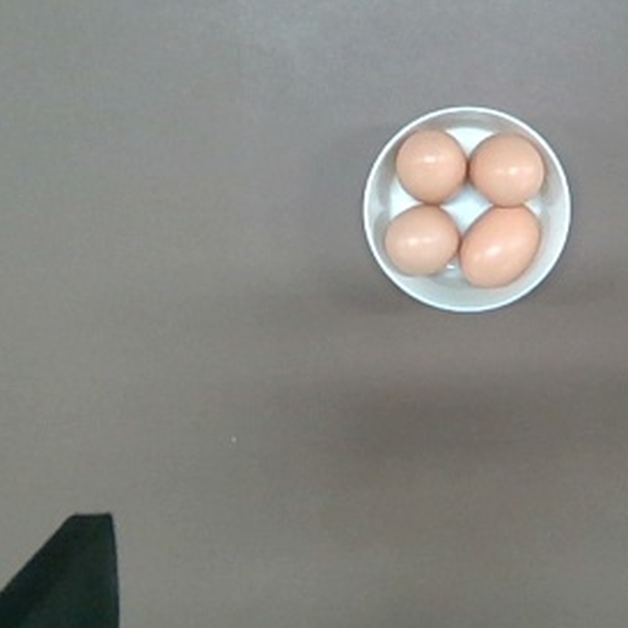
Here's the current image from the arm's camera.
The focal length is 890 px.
**Is it a mistake to try to cover the small oval orange-brown egg at pixel (500, 246) with a cloth cut exactly to the outline of the white bowl at pixel (466, 122)?**
no

**Which would need a bigger patch of clear table to be put down, the white bowl at pixel (466, 122) or the small oval orange-brown egg at pixel (500, 246)?**
the white bowl

